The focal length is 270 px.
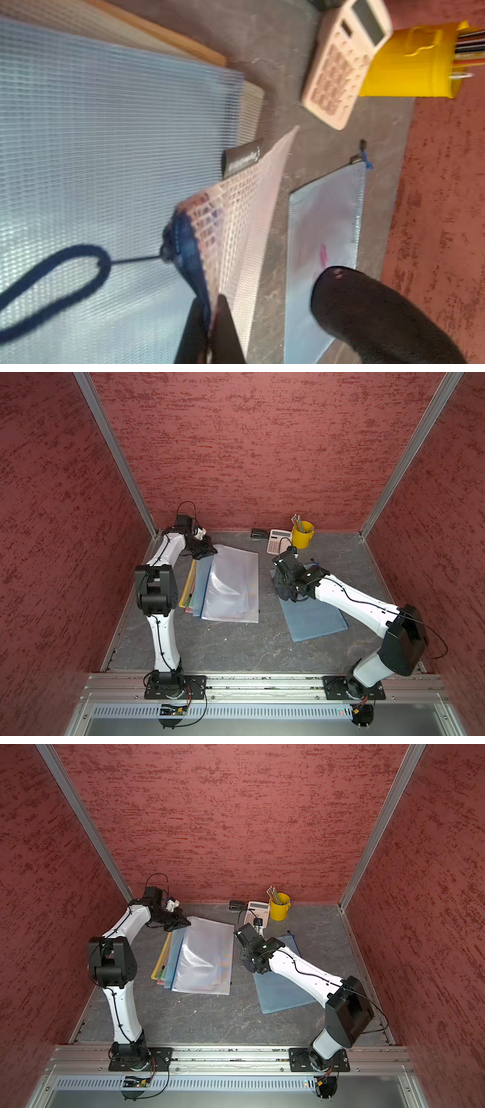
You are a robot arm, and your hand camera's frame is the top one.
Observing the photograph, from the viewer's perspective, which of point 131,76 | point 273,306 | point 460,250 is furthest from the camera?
point 460,250

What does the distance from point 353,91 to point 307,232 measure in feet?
0.666

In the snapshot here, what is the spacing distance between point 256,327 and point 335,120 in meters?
0.283

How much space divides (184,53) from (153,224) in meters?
0.132

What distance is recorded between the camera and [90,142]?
0.163 meters

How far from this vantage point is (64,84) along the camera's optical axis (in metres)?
0.145

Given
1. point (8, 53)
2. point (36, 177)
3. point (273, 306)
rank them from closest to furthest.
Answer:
point (8, 53) < point (36, 177) < point (273, 306)

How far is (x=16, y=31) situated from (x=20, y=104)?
0.118 ft

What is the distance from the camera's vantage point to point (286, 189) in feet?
1.178

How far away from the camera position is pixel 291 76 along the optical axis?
1.035 ft

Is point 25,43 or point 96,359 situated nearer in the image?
point 25,43

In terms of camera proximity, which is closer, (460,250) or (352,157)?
(352,157)

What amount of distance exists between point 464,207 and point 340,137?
0.479 metres

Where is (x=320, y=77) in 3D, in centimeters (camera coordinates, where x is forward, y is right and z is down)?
(33.2, 9.3, -12.0)

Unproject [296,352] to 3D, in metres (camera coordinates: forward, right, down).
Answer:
(0.481, 0.084, 0.259)

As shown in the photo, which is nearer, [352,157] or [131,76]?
[131,76]

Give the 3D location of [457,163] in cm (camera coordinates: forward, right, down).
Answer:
(72.3, 51.6, -4.9)

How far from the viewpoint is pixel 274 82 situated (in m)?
0.295

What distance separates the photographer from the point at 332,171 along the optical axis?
1.487ft

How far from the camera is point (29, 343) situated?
0.540 ft

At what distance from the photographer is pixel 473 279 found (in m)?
0.727

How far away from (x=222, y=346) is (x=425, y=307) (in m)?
0.897

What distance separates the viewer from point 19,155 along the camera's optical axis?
136 mm
